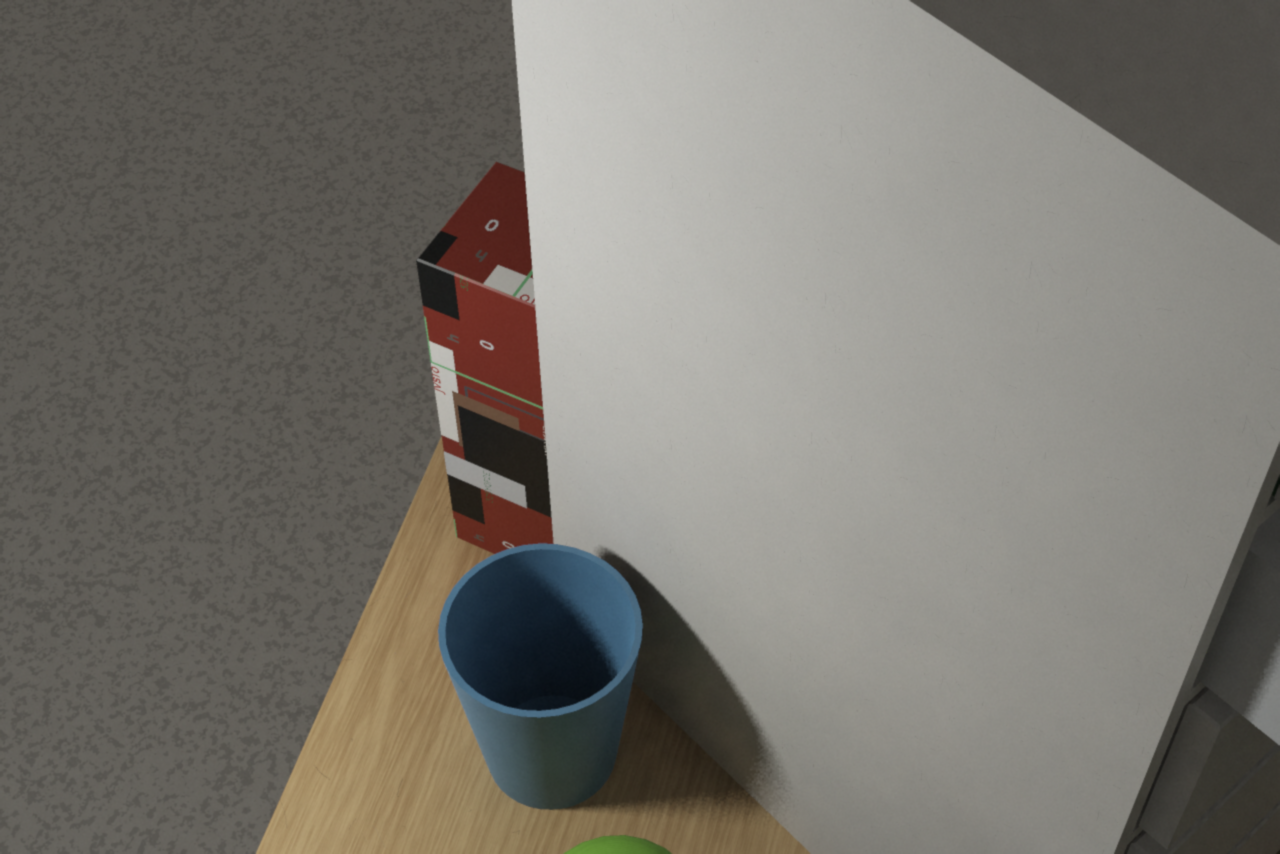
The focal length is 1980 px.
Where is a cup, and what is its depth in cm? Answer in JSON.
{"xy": [541, 660], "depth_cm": 90.5}
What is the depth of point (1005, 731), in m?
0.676
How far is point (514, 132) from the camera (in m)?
2.397
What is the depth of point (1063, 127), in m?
0.484
